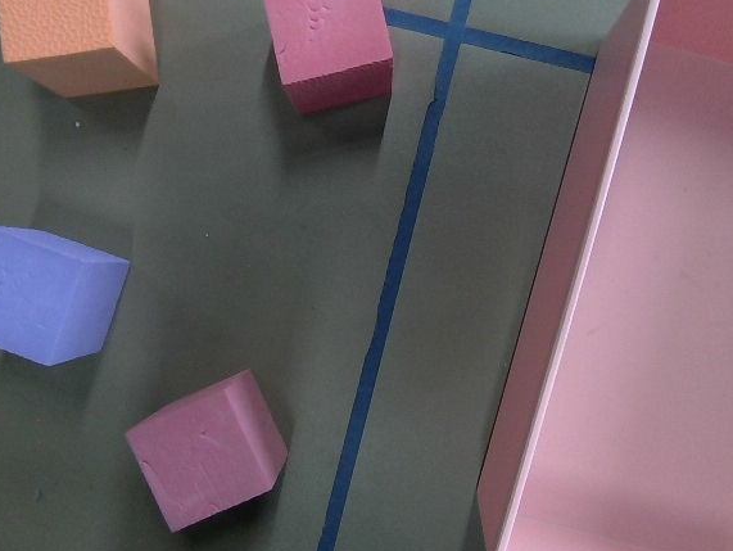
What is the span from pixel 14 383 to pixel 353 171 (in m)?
0.25

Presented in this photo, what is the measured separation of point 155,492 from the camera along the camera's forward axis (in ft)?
1.03

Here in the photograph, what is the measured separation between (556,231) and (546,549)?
18.0 centimetres

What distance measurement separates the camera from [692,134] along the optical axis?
14.13 inches

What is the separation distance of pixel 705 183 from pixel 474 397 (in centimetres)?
19.2

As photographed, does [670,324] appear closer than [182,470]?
No

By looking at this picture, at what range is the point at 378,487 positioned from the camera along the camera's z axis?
0.37 metres

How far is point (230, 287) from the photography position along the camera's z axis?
1.217ft

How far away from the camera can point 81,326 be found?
1.100 feet

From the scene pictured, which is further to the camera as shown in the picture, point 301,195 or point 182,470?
point 301,195

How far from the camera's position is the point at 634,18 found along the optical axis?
0.28m

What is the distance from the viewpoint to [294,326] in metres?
0.37

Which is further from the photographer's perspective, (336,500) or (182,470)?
(336,500)

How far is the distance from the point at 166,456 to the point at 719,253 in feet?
1.12

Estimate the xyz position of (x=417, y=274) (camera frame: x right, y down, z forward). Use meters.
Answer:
(0.032, -0.001, 0.367)

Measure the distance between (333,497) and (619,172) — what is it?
267mm

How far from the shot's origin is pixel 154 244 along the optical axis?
372mm

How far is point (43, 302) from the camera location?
315mm

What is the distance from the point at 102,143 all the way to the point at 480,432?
0.972 feet

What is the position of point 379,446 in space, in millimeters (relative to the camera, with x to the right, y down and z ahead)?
(8, 107, 369)

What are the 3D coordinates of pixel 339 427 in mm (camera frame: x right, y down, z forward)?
(-17, 95, 370)
